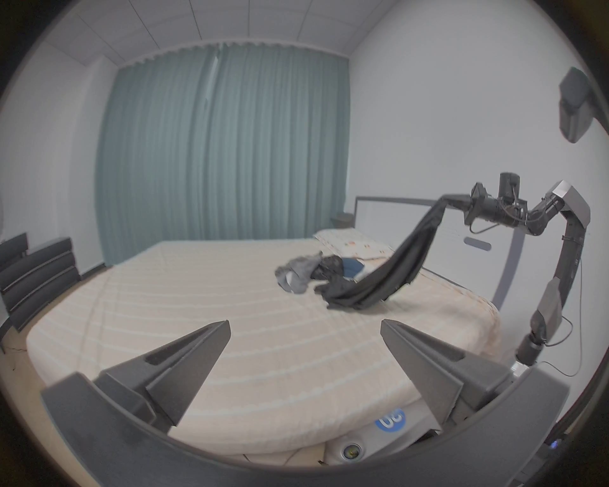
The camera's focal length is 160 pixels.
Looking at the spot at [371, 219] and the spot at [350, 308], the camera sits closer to the spot at [350, 308].
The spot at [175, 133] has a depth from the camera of 4.3 feet.
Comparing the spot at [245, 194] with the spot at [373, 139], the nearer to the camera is the spot at [373, 139].
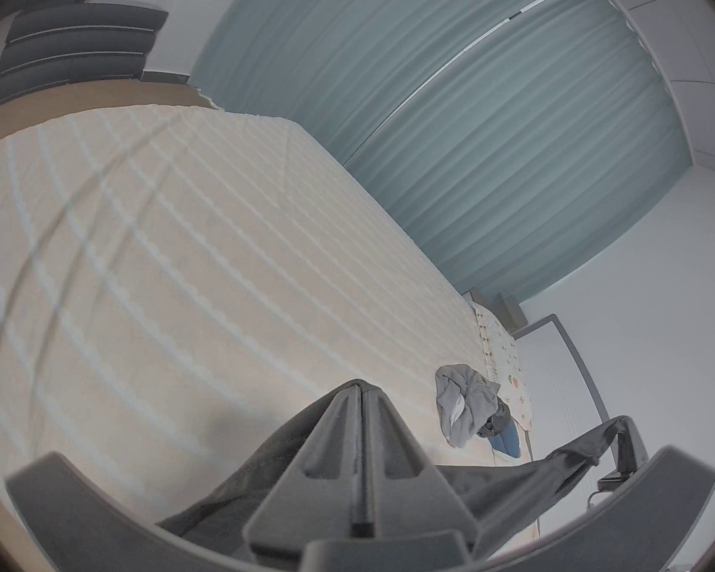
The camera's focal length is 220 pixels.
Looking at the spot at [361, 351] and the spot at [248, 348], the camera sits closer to the spot at [248, 348].
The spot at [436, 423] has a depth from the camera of 1.6 feet.
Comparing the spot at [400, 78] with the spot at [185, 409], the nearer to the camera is the spot at [185, 409].
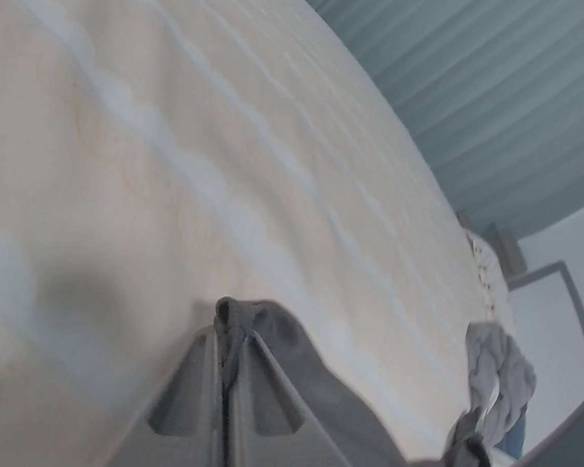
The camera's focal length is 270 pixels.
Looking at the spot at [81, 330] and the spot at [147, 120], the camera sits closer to the spot at [81, 330].
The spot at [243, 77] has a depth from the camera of 0.5 feet.
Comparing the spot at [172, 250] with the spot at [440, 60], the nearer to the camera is the spot at [172, 250].
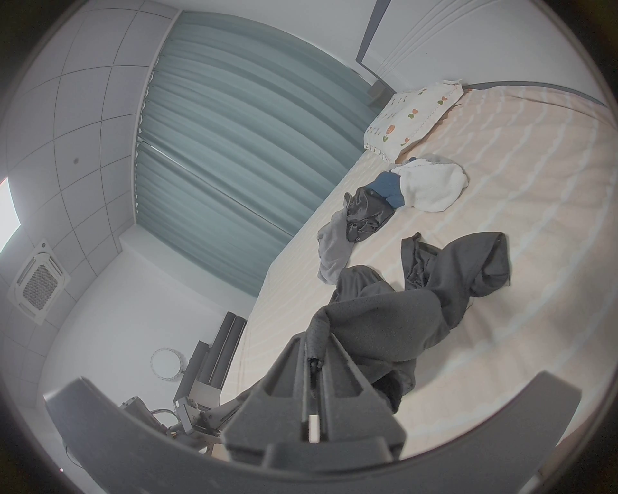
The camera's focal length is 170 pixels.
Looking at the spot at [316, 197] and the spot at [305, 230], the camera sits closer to the spot at [305, 230].
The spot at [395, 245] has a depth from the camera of 1.3 feet.
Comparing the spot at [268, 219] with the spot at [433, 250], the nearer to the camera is the spot at [433, 250].
